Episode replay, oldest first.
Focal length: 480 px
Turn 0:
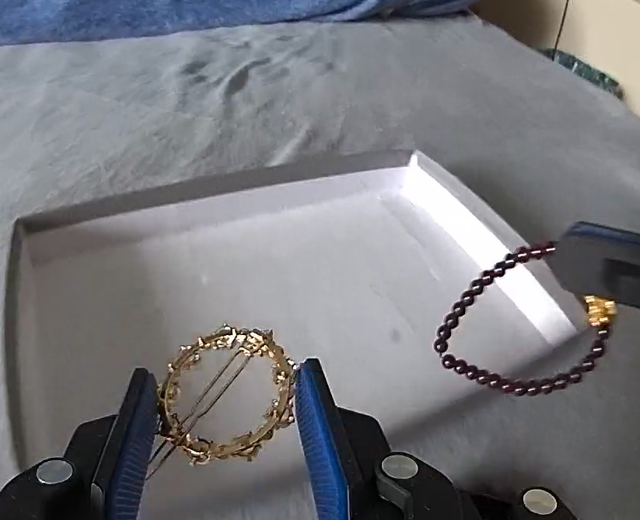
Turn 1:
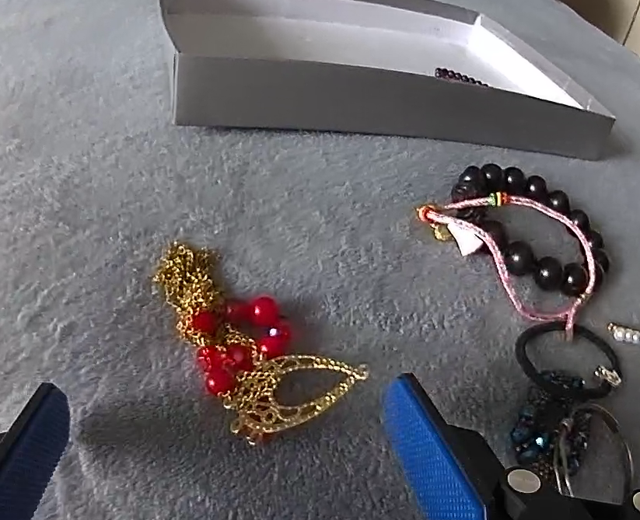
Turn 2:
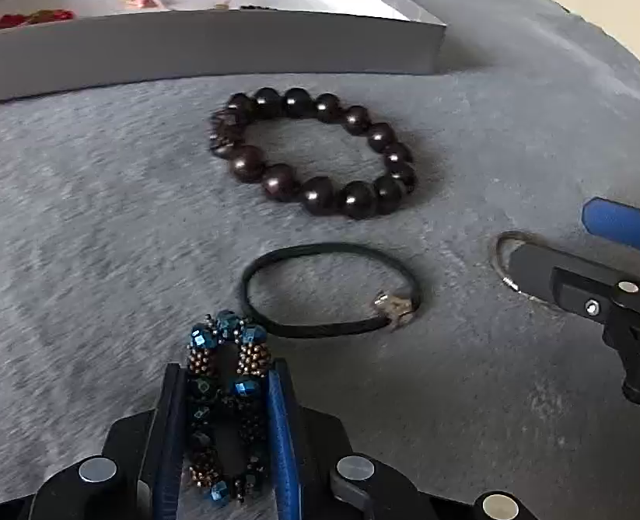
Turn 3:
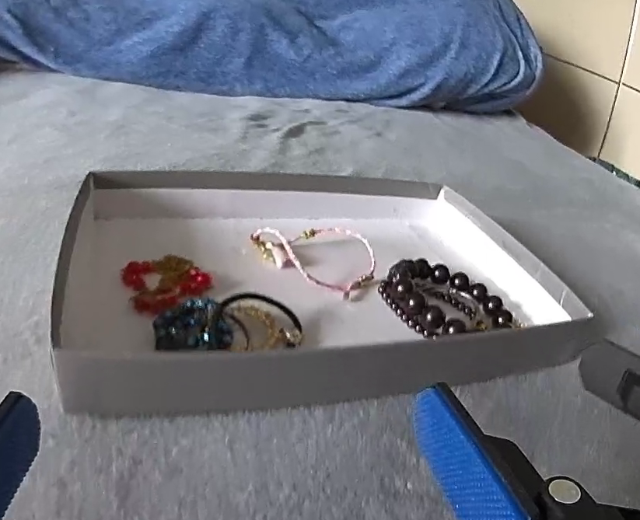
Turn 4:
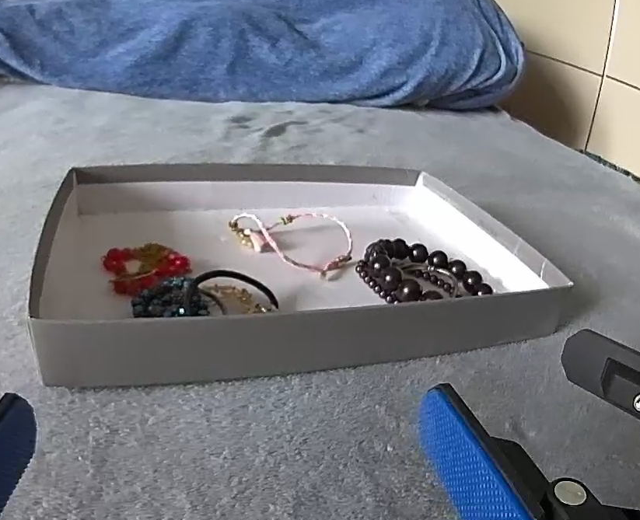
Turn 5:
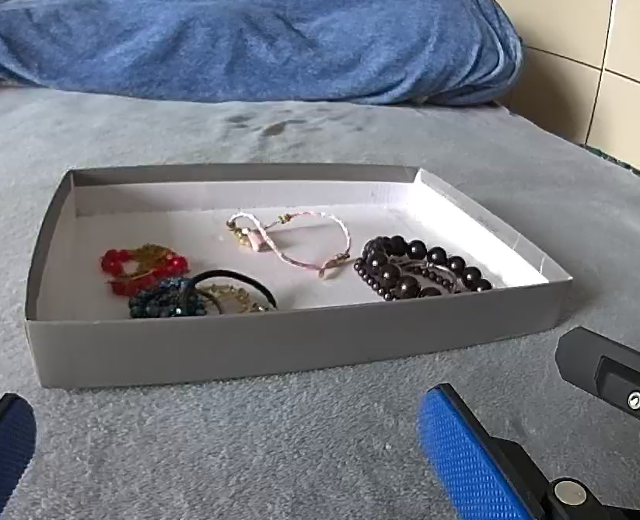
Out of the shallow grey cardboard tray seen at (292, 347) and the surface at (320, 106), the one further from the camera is the surface at (320, 106).
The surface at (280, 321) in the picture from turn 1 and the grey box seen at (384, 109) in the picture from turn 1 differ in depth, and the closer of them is the surface at (280, 321) in the picture from turn 1.
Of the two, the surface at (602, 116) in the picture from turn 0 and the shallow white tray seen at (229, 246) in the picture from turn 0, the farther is the surface at (602, 116) in the picture from turn 0.
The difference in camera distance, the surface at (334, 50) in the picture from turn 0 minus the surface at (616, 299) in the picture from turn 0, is 20.0 inches.
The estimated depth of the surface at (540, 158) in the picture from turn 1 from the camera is 11.0 inches.
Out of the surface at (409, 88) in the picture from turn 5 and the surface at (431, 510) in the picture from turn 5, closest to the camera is the surface at (431, 510) in the picture from turn 5.
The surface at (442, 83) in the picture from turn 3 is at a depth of 34.5 inches.
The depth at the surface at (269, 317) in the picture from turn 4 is 7.4 inches.
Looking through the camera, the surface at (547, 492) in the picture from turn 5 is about 2.9 inches away.
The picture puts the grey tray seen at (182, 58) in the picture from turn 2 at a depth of 8.2 inches.
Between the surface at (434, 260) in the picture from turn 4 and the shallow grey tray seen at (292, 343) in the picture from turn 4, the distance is 6.0 inches.
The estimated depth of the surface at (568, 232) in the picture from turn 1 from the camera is 9.0 inches.
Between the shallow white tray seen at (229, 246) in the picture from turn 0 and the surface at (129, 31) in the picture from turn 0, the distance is 22.6 inches.
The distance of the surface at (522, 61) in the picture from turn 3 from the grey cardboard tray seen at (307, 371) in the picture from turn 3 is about 38.2 inches.
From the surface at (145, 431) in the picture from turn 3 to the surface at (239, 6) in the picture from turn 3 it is 32.8 inches.
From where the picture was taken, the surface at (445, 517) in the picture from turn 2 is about 2.9 inches away.
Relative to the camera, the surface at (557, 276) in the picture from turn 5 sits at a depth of 10.9 inches.
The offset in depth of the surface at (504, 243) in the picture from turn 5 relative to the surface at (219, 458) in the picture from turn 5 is 6.4 inches.
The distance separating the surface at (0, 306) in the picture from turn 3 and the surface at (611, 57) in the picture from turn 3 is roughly 66.6 inches.
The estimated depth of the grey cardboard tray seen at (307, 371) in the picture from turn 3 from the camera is 7.6 inches.
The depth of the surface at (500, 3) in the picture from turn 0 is 55.8 inches.
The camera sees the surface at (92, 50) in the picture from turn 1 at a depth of 10.2 inches.
